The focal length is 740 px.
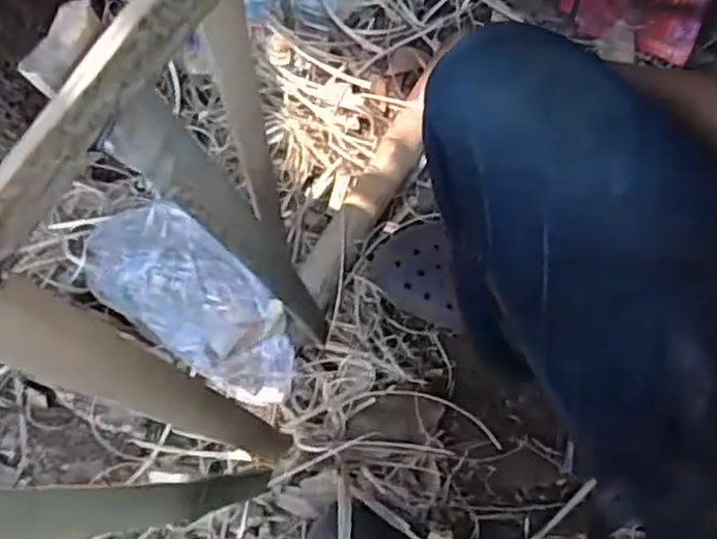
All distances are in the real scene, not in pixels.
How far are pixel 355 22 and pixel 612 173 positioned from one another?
0.59 meters

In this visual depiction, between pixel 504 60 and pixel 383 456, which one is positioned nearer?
pixel 504 60

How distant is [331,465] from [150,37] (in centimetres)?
65.0

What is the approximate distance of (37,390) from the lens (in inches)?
33.50

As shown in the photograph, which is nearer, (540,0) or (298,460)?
(298,460)

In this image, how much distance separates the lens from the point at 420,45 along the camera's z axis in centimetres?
93.2

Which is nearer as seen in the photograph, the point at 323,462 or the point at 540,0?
the point at 323,462

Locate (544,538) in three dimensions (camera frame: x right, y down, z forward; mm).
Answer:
(195, 279, 784)

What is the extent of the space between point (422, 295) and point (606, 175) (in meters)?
0.39

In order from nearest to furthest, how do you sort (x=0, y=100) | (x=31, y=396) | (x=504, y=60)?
(x=504, y=60), (x=0, y=100), (x=31, y=396)

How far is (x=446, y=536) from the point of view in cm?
78.5

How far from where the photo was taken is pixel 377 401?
818 millimetres

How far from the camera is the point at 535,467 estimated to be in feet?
2.62

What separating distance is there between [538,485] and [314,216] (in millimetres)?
383

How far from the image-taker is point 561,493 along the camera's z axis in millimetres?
789

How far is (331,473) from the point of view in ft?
2.60

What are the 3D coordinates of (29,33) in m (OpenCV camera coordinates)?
(-0.316, -0.230, 0.746)

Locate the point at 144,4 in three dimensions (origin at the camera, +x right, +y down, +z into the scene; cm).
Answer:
(-5.3, -6.6, 18.7)

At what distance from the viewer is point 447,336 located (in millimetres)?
848

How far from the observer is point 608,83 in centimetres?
42.1

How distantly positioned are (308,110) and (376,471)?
413 mm

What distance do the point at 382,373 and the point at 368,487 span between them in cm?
11.6

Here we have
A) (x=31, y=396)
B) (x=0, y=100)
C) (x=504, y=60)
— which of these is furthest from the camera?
(x=31, y=396)
